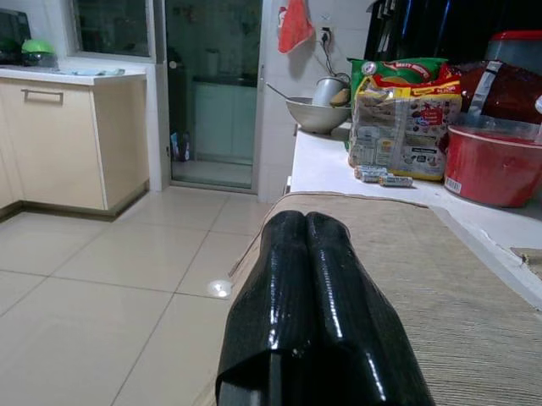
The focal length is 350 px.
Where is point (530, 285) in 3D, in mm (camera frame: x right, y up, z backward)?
(206, -66, -274)

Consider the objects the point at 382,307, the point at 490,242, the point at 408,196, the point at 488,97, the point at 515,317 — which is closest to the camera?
the point at 382,307

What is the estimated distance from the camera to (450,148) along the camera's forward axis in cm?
46.8

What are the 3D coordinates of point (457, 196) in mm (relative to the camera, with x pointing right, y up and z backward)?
(252, 10, -469)

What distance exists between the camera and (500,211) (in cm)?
43.3

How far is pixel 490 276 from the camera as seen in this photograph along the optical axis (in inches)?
11.02

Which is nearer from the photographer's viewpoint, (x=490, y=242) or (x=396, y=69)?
(x=490, y=242)

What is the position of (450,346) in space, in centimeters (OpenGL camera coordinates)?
(10.4, -8.5, -20.2)

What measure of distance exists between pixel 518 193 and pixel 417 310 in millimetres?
302

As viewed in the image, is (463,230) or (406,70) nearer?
(463,230)

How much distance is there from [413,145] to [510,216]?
0.159 meters

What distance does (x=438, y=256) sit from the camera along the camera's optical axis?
0.992 ft

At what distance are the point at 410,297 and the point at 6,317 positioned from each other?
53.88 inches

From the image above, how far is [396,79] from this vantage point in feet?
1.831

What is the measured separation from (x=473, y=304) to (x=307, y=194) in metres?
0.218

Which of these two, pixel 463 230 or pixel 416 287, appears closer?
pixel 416 287

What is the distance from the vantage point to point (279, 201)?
41.8 centimetres

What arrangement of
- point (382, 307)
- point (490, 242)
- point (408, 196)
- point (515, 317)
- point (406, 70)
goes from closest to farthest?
1. point (382, 307)
2. point (515, 317)
3. point (490, 242)
4. point (408, 196)
5. point (406, 70)

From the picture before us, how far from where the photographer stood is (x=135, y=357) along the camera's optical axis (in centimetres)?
101.9

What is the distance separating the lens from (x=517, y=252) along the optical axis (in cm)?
32.3

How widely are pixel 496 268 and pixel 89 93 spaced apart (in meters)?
1.598

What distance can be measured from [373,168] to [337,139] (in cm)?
23.8

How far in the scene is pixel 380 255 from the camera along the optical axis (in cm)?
29.4
